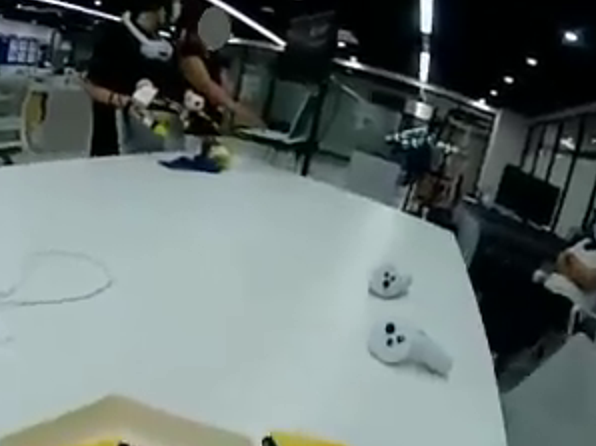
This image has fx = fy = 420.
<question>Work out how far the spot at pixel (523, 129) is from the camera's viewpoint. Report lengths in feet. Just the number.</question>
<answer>19.0</answer>
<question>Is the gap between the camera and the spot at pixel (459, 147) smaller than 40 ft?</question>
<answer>Yes.</answer>
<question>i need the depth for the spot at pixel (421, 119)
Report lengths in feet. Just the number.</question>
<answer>18.4</answer>
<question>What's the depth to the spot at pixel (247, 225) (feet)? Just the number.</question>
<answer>3.2</answer>
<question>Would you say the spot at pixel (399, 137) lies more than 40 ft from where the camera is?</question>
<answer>No.</answer>
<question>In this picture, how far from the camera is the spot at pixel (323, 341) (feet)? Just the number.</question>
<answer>1.9</answer>
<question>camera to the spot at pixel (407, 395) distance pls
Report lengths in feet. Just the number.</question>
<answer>1.7</answer>
